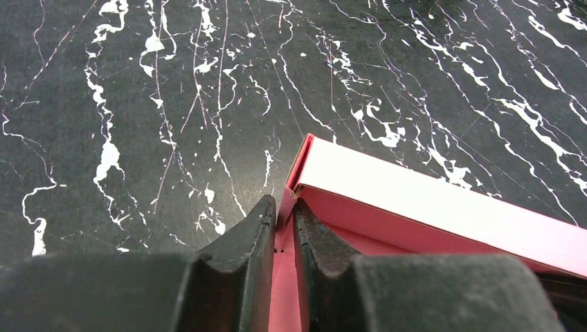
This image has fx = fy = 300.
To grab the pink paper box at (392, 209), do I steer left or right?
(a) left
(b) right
(b) right

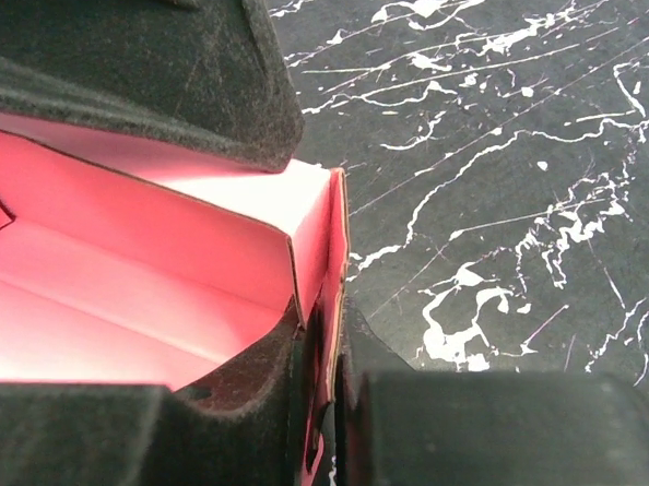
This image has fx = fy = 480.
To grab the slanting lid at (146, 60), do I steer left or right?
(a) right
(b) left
(b) left

